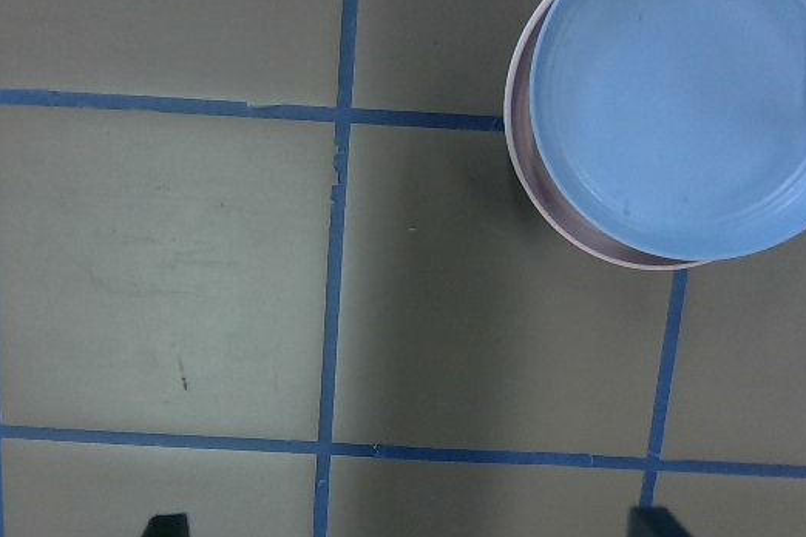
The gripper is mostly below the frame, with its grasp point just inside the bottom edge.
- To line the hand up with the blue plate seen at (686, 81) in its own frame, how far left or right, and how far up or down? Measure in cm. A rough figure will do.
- 19cm right, then 14cm up.
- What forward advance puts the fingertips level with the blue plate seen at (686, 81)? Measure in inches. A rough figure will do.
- About 11in.
